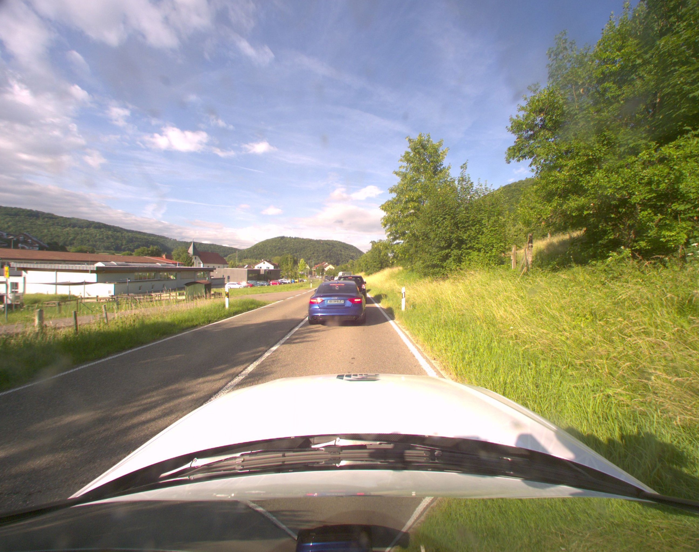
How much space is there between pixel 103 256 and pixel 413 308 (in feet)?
291

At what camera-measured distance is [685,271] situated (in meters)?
4.83

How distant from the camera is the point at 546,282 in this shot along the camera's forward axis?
7.24 m

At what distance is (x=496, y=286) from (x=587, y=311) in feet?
14.8

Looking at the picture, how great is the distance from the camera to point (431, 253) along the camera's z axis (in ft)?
64.6

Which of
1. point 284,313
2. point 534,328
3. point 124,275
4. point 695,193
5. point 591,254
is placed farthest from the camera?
point 124,275

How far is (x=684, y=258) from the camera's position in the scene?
17.8ft

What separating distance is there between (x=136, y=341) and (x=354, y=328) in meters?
5.22

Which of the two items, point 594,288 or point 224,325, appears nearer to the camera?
point 594,288

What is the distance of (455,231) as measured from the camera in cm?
1733

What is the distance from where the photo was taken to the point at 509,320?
535 centimetres

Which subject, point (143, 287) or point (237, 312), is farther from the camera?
point (143, 287)

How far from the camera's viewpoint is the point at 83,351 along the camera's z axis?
5.02 m

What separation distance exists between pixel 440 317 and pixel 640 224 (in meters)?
5.10

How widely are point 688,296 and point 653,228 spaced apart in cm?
231

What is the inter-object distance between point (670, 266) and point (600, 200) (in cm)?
210

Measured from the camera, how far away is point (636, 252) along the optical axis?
22.4ft

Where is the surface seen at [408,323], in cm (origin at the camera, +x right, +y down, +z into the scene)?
(161, 142, 777)

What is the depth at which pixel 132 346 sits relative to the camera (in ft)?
18.8

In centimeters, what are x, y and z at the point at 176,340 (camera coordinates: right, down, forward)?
(-431, 158, 635)

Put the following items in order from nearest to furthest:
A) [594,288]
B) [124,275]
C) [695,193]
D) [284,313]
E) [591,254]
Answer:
[695,193]
[594,288]
[591,254]
[284,313]
[124,275]

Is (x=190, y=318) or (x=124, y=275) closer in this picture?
(x=190, y=318)

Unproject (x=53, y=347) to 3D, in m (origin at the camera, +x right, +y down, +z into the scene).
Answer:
(-5.50, 1.32, 4.78)
